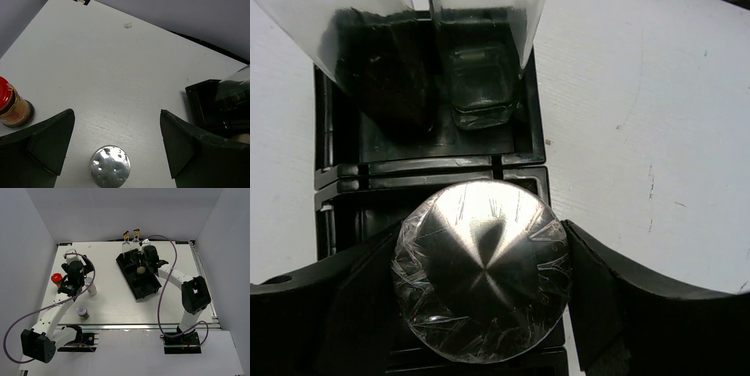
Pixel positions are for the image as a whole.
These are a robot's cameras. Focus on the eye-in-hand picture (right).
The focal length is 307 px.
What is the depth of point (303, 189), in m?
0.272
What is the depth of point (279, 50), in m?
0.287
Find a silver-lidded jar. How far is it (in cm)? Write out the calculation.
Location: (480, 274)
Endpoints: (467, 182), (497, 362)
Apparent size = √((497 - 467)² + (362 - 182)²) = 182 px
Physical size ≈ 6.9 cm
Distance = focal length · physical size / apparent size = 307 · 6.9 / 182 = 11.6 cm
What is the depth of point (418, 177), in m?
0.205
